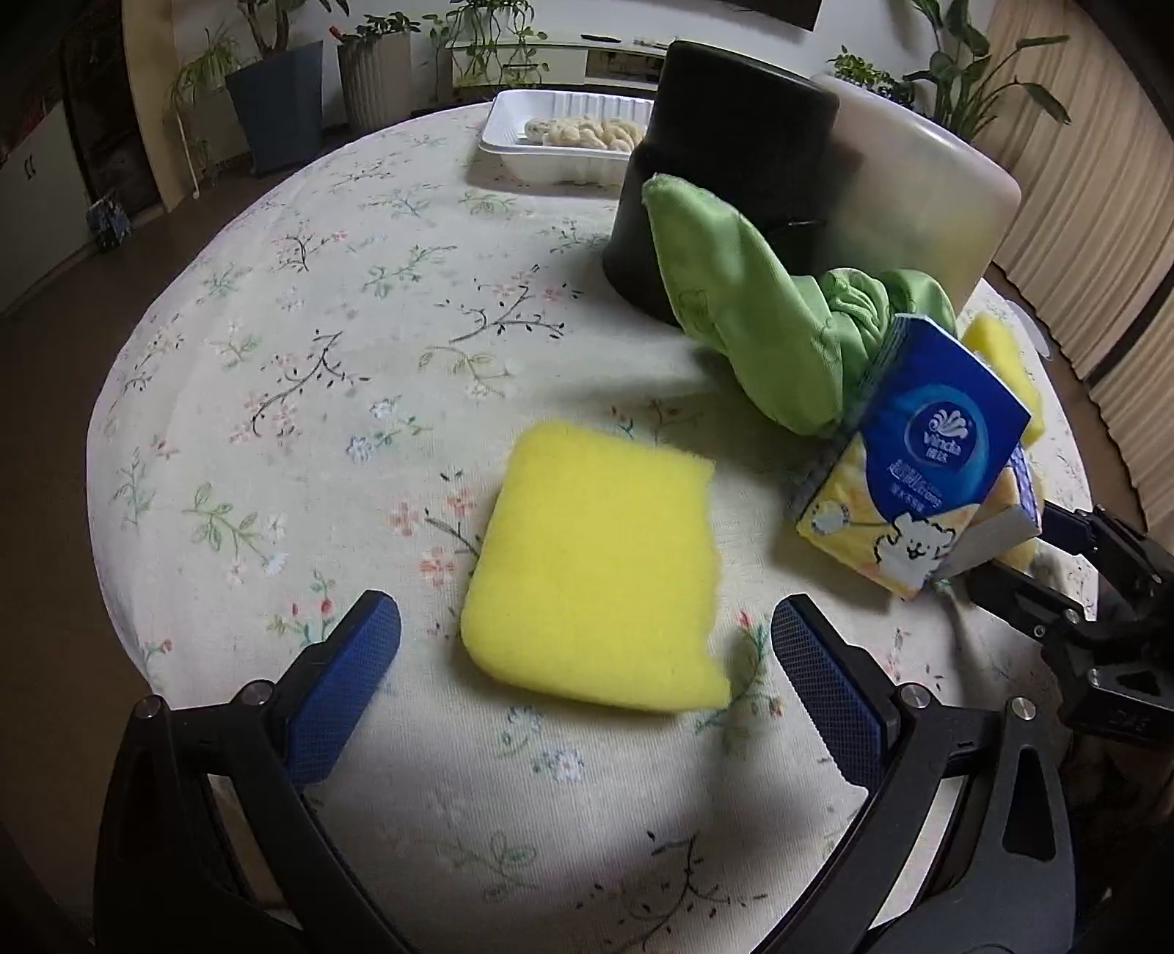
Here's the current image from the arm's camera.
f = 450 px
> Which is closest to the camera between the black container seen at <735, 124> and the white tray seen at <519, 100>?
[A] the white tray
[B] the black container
B
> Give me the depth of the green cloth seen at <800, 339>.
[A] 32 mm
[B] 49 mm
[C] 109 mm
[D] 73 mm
C
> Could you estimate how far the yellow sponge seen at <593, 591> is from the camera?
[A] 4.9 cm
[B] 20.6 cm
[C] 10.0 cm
C
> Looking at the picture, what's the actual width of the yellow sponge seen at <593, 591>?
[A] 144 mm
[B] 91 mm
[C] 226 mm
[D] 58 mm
D
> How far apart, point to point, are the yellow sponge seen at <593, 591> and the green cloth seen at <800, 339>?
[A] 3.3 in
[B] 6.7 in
A
